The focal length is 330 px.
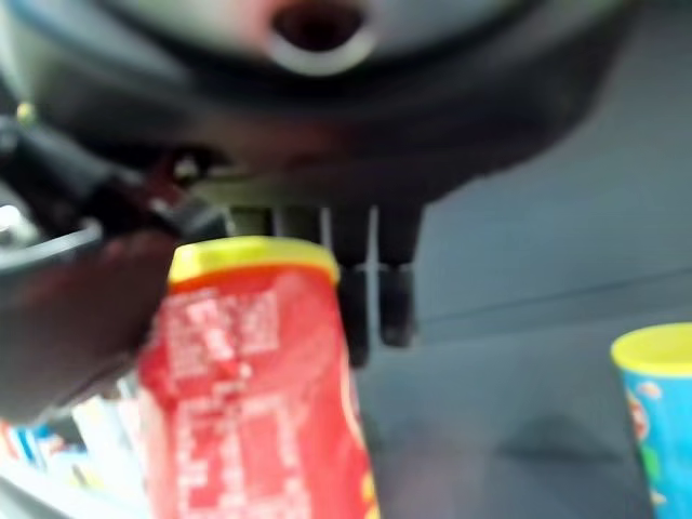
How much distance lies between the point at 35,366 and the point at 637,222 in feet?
1.586

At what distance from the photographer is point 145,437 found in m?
0.097

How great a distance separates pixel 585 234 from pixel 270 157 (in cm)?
43.1

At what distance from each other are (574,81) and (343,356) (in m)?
0.088

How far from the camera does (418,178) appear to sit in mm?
72

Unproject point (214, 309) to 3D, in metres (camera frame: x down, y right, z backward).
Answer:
(0.010, -0.033, -0.085)

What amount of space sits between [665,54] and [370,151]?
1.426ft

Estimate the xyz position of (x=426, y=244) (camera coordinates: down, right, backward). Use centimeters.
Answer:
(-3.9, 12.6, -48.9)

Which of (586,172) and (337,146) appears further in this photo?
(586,172)

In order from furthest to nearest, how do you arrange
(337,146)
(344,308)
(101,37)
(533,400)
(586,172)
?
(533,400) > (586,172) > (344,308) > (337,146) > (101,37)

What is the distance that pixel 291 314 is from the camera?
9.0cm

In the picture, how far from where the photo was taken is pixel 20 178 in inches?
2.88

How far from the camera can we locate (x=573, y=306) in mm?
399

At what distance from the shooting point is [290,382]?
8.9cm

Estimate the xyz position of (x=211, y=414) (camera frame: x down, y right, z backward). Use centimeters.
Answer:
(3.9, -3.6, -8.9)

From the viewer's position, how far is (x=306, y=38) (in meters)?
0.042

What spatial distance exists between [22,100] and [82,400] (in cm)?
9.6

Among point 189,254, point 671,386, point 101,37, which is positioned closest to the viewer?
point 101,37

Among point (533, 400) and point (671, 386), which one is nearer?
point (671, 386)

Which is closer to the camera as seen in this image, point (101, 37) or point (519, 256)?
point (101, 37)

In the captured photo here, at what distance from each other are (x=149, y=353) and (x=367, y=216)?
0.255 ft

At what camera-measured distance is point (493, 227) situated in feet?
1.412

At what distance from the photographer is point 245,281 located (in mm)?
87
